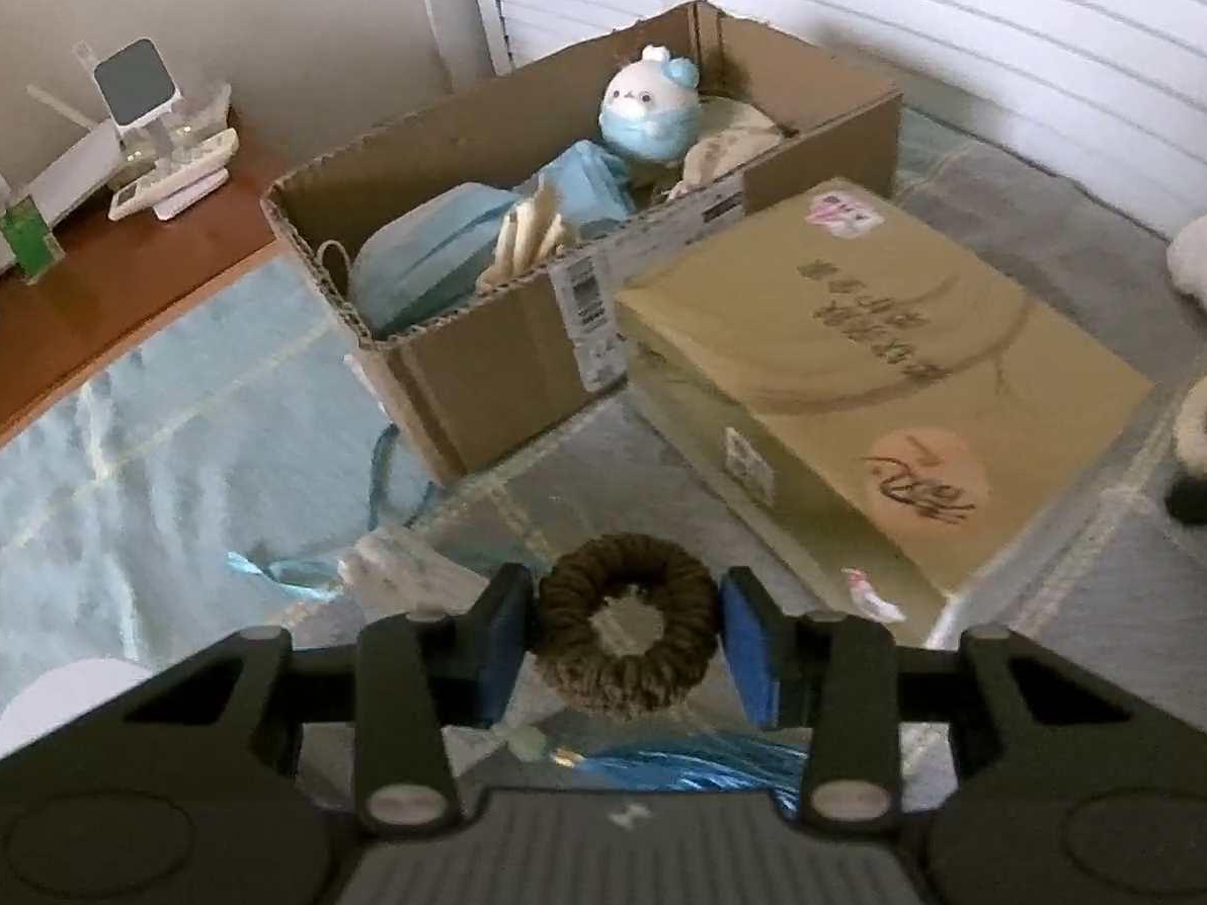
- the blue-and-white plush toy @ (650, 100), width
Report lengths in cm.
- I'd put it at 4.3 cm.
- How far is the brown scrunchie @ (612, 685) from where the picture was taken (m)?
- 0.129 m or so.
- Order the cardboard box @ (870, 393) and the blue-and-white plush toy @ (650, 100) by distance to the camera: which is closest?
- The cardboard box sits closer.
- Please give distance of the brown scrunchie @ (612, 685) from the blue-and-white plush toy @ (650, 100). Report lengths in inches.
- Roughly 10.0 in.
